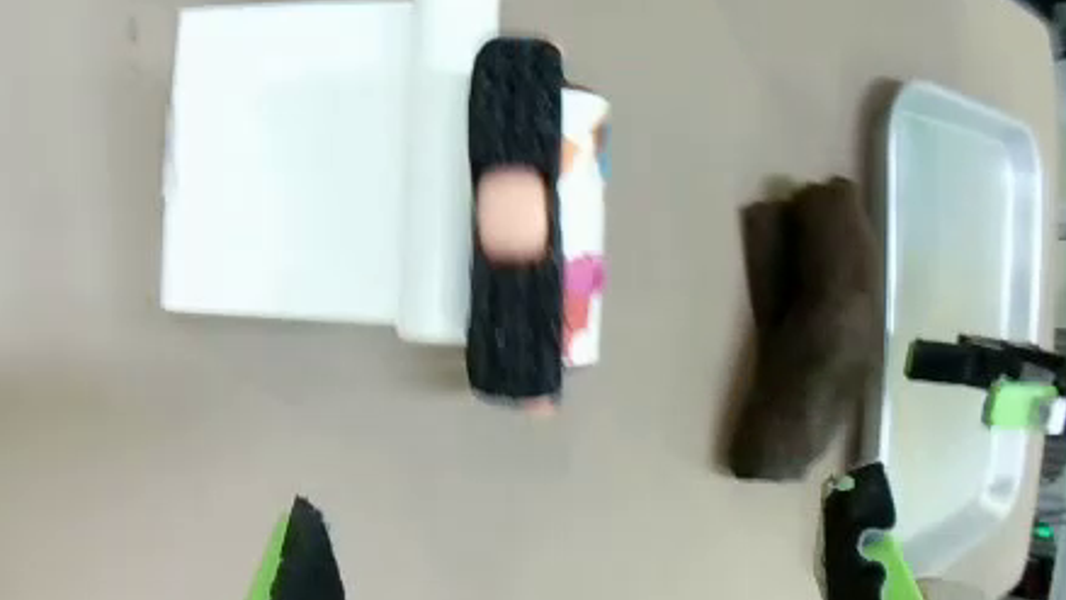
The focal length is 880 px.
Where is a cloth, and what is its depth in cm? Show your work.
Pixel: (809, 326)
Edges: (791, 480), (822, 180)
Apparent span = sqrt((822 - 791)^2 + (480 - 180)^2) = 302 px
Real span ≈ 16.7 cm
Depth = focal length * real span / apparent span = 880 * 16.7 / 302 = 48.7 cm
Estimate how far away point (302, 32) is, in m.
0.28
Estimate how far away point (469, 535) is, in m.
0.36
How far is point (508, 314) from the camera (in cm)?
18.8
